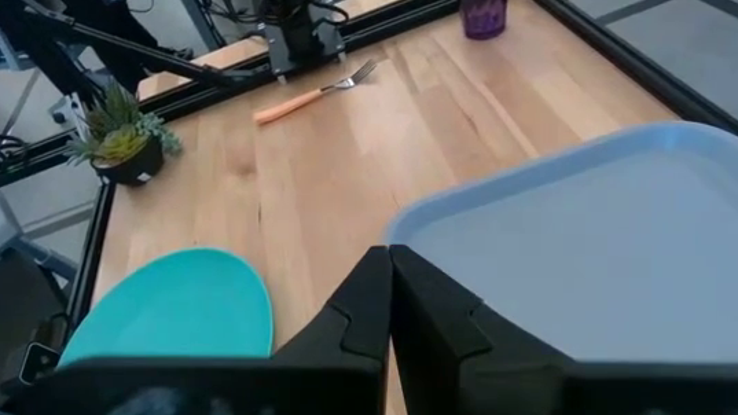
> Quick one: the point at (195, 227) or the point at (188, 91), which is farther out from the camera?
The point at (188, 91)
> Identify whichever of the point at (536, 133) and the point at (723, 329) lies farther from the camera.
The point at (536, 133)
> How far from the camera would you say the point at (180, 342) is?
46.1 centimetres
> Give the depth of the point at (153, 2) relative to the camera.
220.5 centimetres
> Tell me the distance from the viewpoint to the point at (386, 216).
50.1 centimetres
